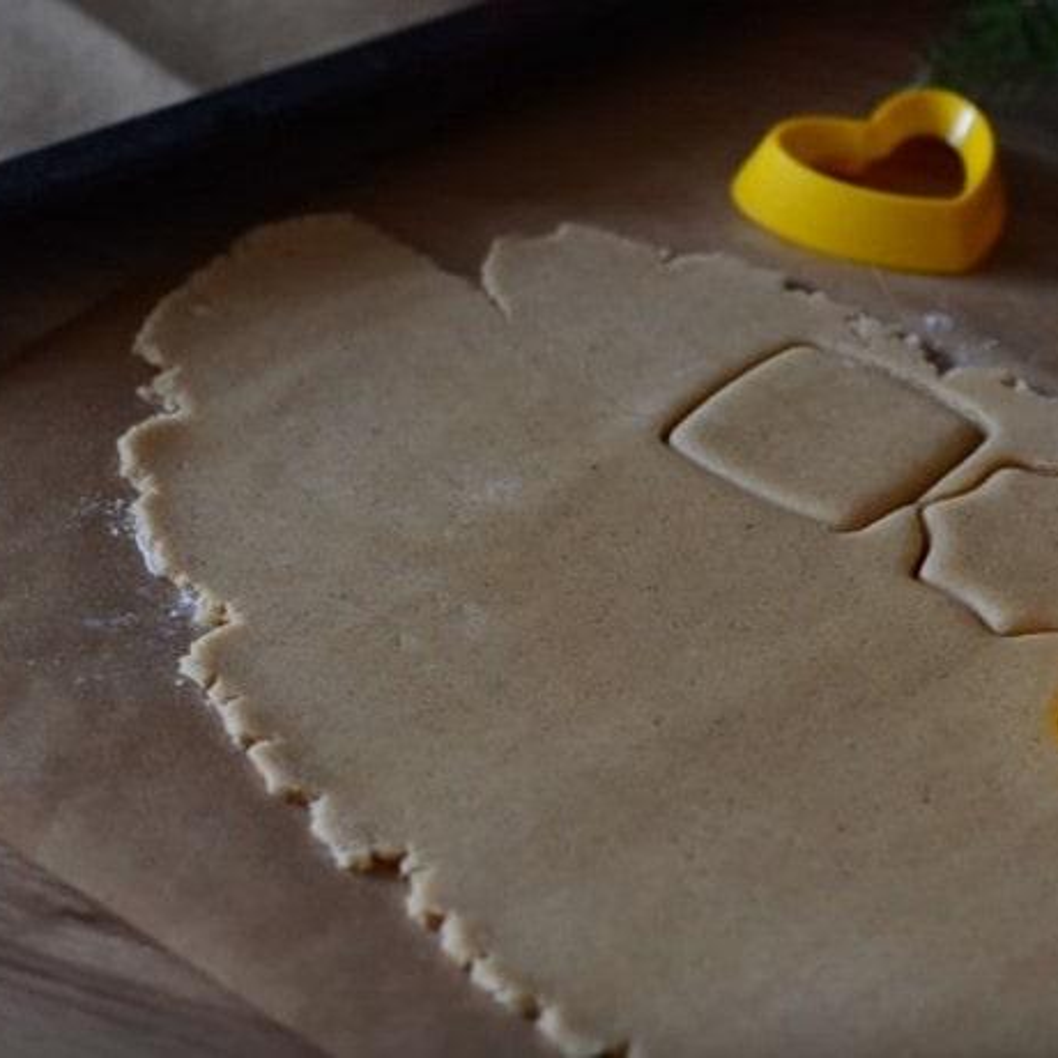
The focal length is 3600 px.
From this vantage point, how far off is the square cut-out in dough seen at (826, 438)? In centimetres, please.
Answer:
Approximately 77.2cm
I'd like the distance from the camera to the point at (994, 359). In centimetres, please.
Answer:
Approximately 80.6cm
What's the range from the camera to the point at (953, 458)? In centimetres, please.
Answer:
Approximately 77.0cm
